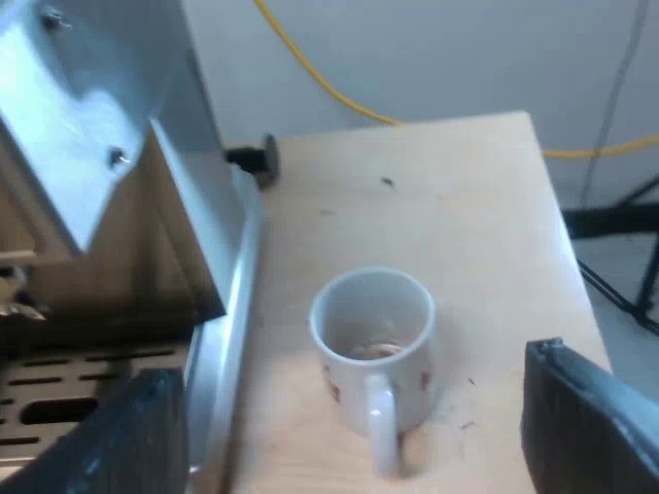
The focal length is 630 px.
[request] For this image, determine the depth of the spot at pixel (623, 334). A rough figure will do.
[reply] 53 inches
[request] For this image, determine the depth of the spot at pixel (595, 38). A rough figure will do.
[reply] 43 inches
[request] So is the spot at pixel (172, 157) further from the camera than 10 inches, would you say? Return a boolean.
[reply] True
[request] Please estimate how far the spot at pixel (623, 334) lies from the spot at pixel (93, 77). A rough figure will do.
[reply] 51 inches
